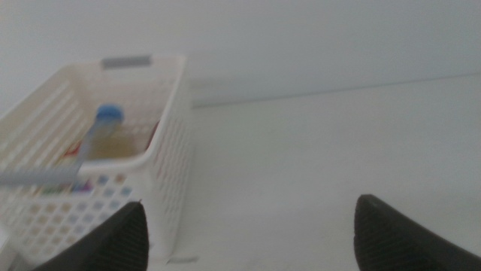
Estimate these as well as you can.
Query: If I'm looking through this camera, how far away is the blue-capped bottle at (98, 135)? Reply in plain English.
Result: Estimated at 18.0 inches.
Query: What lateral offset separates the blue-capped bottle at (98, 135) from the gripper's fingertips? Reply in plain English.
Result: 7.6 inches to the left to line up with the blue-capped bottle at (98, 135).
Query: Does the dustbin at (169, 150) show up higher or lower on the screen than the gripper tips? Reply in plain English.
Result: In the picture, the dustbin at (169, 150) appears higher than the gripper tips.
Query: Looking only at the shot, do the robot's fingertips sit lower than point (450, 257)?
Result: No.
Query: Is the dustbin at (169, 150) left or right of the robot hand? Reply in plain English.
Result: Left for the dustbin at (169, 150).
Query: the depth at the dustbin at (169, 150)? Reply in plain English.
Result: 14.3 inches, roughly.
